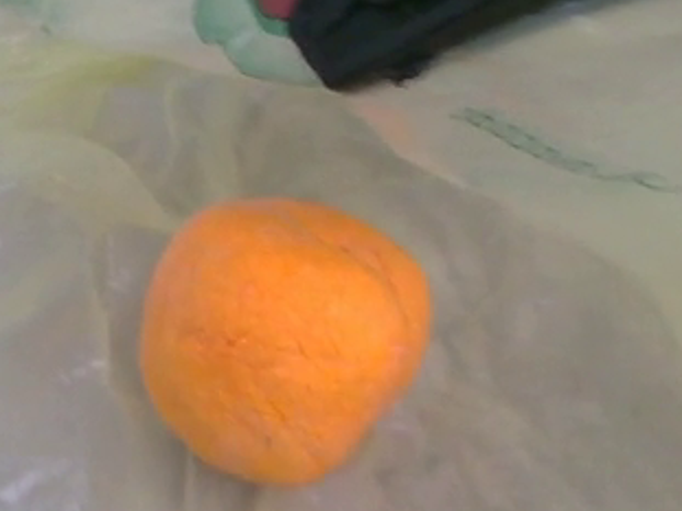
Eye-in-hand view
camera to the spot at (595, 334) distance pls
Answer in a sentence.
The spot at (595, 334) lies at roughly 24.7 centimeters from the camera.
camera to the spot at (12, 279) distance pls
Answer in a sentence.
The spot at (12, 279) lies at roughly 25.2 centimeters from the camera.
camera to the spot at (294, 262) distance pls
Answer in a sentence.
The spot at (294, 262) lies at roughly 17.7 centimeters from the camera.
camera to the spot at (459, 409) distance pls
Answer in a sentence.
The spot at (459, 409) lies at roughly 22.9 centimeters from the camera.
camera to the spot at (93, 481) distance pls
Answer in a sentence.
The spot at (93, 481) lies at roughly 21.0 centimeters from the camera.
